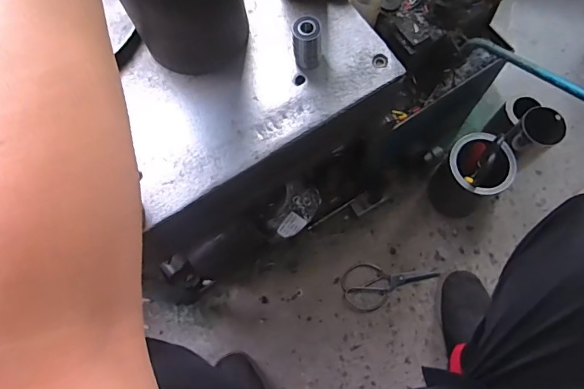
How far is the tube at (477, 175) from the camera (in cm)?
86.3
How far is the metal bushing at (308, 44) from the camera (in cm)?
51.9
